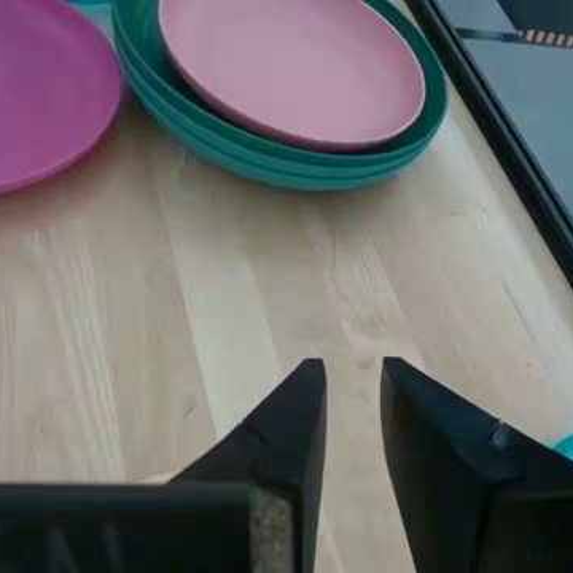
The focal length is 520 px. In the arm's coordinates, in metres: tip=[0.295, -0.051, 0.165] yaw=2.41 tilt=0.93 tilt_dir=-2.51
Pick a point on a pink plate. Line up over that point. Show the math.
Pink plate: at (290, 66)
Where the gripper would land: (225, 510)
Gap right in the image: about 0.020 m
Gap up in the image: about 0.310 m
Image right, in the arm's axes = (cos(yaw), sin(yaw)) = (cos(2.41), sin(2.41)) = (-0.744, 0.668)
Image up, in the arm's axes = (-sin(yaw), cos(yaw)) = (-0.668, -0.744)
Move = gap right * image right + gap up * image up = 0.020 * (-0.744, 0.668) + 0.310 * (-0.668, -0.744) = (-0.222, -0.217) m
Goal = tip + move = (0.295, -0.051) + (-0.222, -0.217) = (0.073, -0.268) m
Length of the move = sqrt((-0.222)^2 + (-0.217)^2) = 0.310 m
Already lined up (within 0.02 m)? 0.310 >= 0.02, so no
